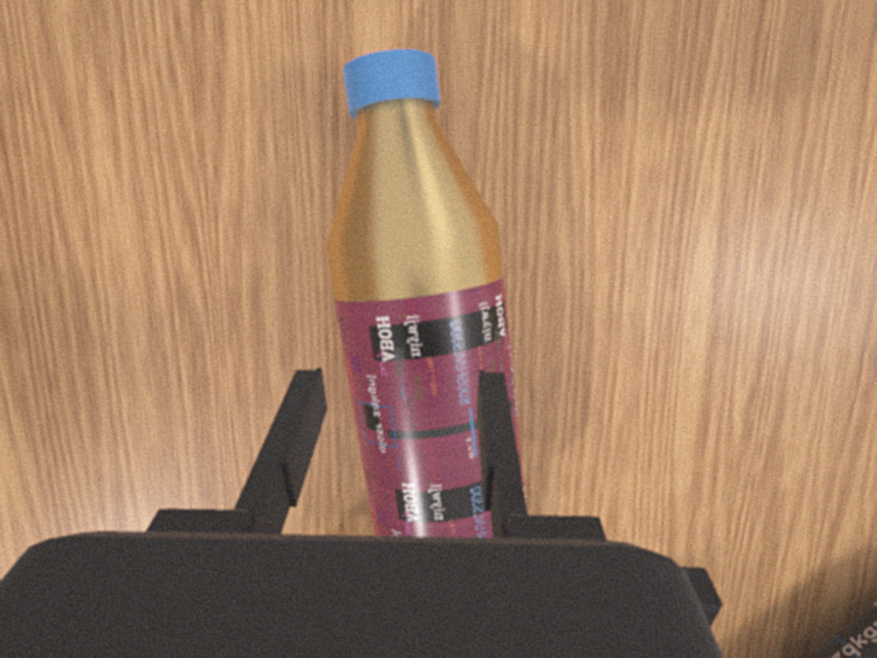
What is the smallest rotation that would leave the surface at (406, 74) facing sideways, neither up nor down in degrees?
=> 71
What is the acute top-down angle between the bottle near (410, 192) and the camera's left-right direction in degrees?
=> 83
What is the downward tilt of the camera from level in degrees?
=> 78
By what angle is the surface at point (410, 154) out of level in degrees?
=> 27
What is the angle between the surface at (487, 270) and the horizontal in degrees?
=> 48
